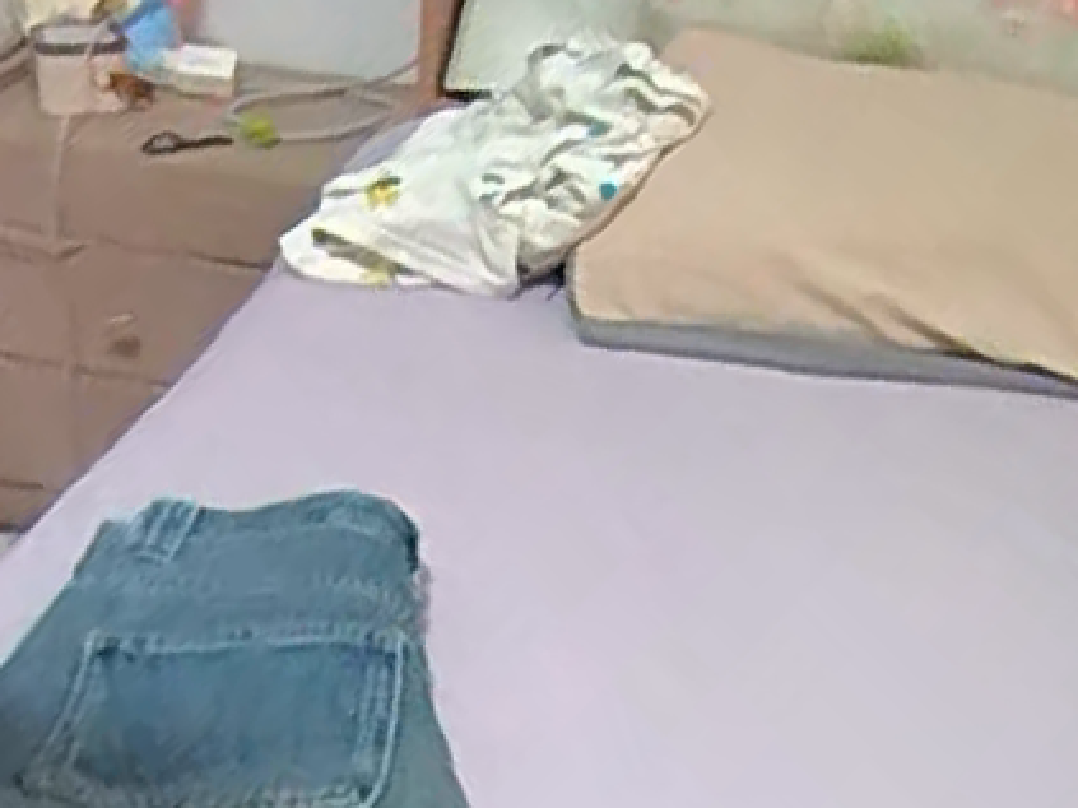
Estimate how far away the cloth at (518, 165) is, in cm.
114.3
